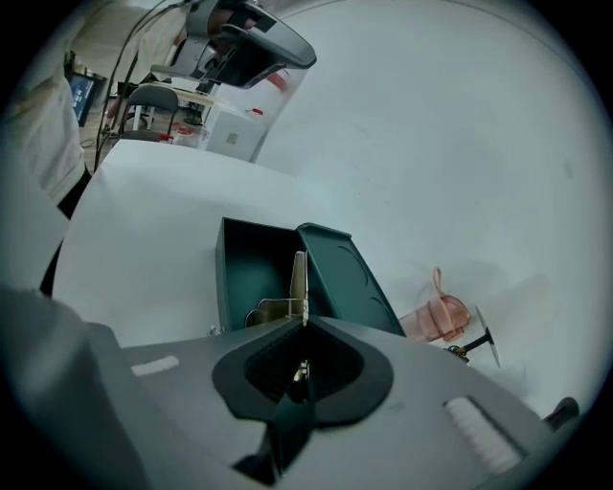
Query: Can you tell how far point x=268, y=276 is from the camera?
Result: 211 mm, roughly.
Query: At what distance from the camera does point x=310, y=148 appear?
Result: Looks like 548 mm.
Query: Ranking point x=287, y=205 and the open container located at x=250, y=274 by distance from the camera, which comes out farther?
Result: Point x=287, y=205 sits farther back.
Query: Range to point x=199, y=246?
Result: Roughly 179 mm.
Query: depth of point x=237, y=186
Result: I'd say 314 mm.
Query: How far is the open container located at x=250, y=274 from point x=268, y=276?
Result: Somewhere around 28 mm.
